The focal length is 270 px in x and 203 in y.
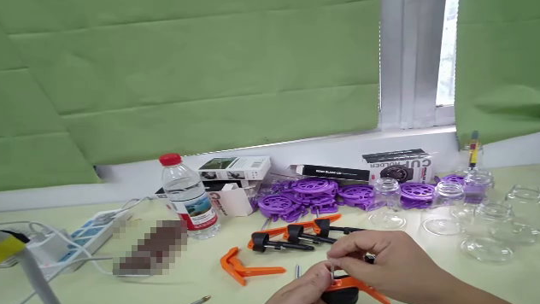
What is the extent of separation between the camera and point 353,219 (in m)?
0.51

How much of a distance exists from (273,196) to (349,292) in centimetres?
36.2

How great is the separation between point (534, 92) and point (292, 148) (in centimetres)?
58.4

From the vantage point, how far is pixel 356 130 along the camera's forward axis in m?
0.69

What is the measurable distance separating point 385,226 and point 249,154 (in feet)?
1.25

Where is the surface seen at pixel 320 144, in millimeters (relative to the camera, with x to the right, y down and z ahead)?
(127, -25, 675)

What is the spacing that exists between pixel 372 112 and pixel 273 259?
49.1 centimetres

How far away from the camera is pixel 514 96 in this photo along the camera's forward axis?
0.56 metres

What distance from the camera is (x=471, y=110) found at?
0.58 m

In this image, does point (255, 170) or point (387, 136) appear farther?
point (387, 136)

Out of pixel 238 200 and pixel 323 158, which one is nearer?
pixel 238 200

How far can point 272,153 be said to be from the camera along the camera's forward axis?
0.68 meters

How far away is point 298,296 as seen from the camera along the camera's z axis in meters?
0.26

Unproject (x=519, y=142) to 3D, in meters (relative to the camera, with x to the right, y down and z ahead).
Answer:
(0.582, -0.033, 0.559)

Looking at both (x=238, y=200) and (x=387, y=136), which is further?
(x=387, y=136)

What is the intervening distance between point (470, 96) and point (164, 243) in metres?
0.78

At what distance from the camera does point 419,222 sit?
17.84 inches

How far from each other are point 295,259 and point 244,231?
0.14m

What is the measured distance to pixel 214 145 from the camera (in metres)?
0.70

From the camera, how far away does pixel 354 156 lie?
646mm

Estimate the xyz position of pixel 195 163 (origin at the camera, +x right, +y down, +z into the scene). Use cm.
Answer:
(-17.0, 3.7, 67.6)
